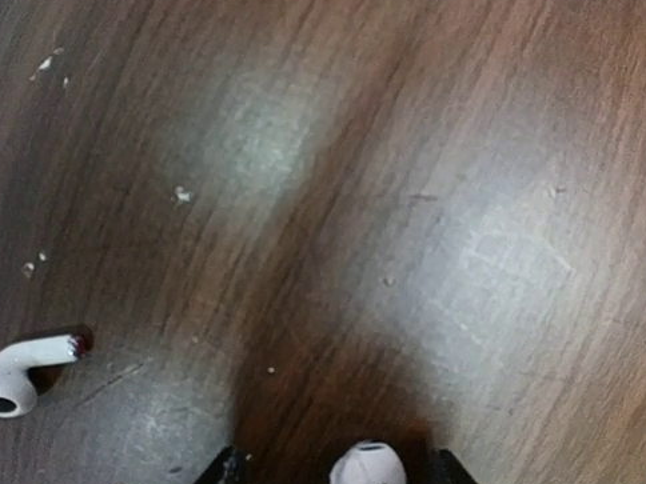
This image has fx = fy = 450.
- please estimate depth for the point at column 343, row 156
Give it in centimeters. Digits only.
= 9.2
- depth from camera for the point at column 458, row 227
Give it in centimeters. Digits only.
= 9.3
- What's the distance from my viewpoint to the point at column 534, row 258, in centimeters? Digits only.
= 9.4
